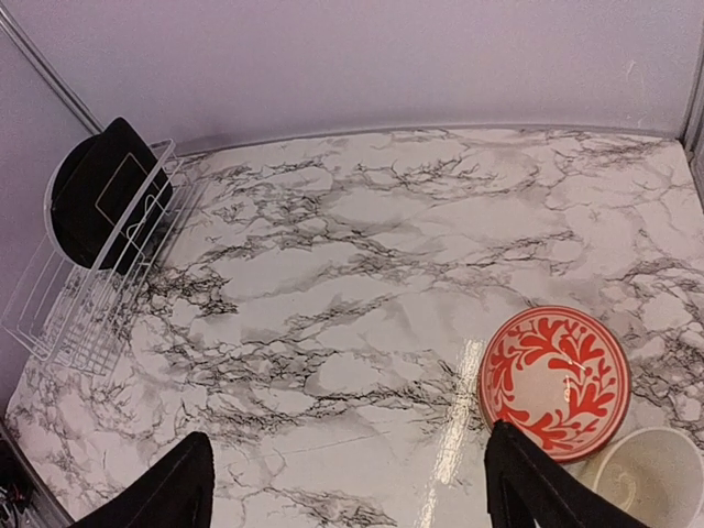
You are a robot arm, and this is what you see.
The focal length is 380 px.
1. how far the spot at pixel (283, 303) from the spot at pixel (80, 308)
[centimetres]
I get 47cm.
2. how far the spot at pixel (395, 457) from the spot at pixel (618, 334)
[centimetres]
I get 24cm.
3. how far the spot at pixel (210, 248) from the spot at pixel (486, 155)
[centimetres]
I get 41cm.
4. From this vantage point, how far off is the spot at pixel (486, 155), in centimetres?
Roughly 46cm from the viewpoint.
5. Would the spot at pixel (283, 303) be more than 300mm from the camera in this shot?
yep
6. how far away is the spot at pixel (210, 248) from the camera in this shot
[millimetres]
I'd say 550mm.
